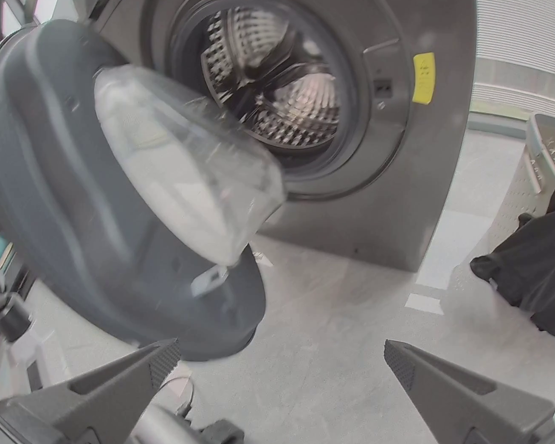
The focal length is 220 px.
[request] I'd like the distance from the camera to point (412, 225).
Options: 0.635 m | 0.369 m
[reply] 0.369 m
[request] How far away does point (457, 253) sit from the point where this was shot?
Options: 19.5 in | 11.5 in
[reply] 19.5 in
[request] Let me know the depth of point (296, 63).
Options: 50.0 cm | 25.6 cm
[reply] 50.0 cm
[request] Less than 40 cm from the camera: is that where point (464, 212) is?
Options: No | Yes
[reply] No
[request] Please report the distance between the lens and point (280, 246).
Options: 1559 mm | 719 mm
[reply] 719 mm
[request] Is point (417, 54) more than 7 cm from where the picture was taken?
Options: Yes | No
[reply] Yes
